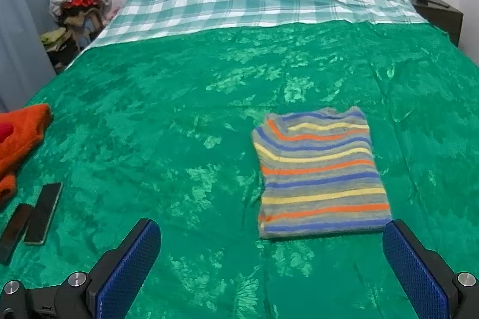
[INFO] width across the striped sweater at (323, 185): 16.4 centimeters.
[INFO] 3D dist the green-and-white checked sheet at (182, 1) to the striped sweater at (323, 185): 124.3 centimeters.
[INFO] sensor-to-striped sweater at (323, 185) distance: 36.7 centimeters.
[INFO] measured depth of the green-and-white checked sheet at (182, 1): 118.6 centimeters.
